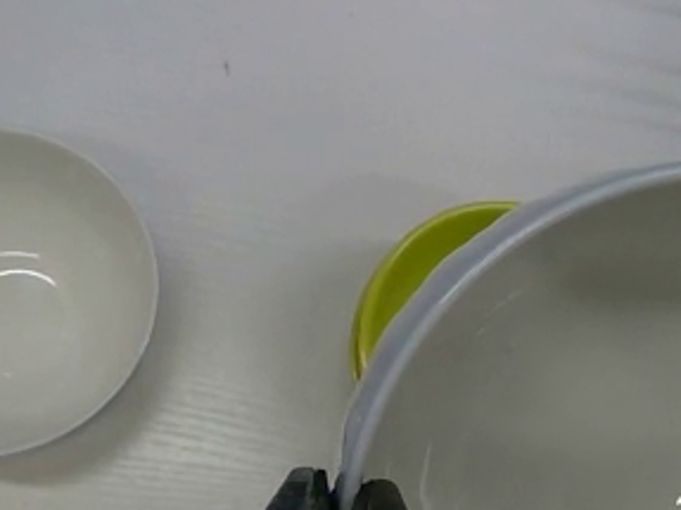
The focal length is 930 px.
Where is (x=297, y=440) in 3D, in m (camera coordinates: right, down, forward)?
(-0.018, 0.078, 0.385)

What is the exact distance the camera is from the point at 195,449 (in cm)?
37.9

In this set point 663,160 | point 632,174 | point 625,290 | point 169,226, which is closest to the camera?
point 632,174

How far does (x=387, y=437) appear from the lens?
0.493 ft

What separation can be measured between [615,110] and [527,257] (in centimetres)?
30.5

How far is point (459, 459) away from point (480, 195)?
0.259 meters

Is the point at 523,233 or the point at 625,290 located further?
the point at 625,290

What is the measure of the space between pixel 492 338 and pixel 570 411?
26 mm

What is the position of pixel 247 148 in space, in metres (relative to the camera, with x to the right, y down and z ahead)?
(-0.040, -0.045, 0.419)

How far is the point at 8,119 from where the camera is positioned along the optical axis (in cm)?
41.0

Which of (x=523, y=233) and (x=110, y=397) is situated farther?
(x=110, y=397)

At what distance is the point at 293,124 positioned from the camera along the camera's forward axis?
424mm

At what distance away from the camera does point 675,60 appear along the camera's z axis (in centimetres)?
45.6

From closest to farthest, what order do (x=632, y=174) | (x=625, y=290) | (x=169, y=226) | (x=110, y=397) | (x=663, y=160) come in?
1. (x=632, y=174)
2. (x=625, y=290)
3. (x=110, y=397)
4. (x=169, y=226)
5. (x=663, y=160)

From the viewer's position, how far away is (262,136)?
42.1cm

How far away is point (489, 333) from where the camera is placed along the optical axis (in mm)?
175

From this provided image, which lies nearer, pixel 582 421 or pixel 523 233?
pixel 523 233

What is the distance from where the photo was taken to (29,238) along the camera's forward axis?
0.373 meters

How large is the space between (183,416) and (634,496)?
9.11 inches

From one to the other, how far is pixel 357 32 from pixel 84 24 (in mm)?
119

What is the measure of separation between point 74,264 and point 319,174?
0.366 ft

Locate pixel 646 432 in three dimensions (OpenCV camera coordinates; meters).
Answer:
(0.064, 0.037, 0.189)

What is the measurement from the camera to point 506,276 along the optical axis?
16.7 cm
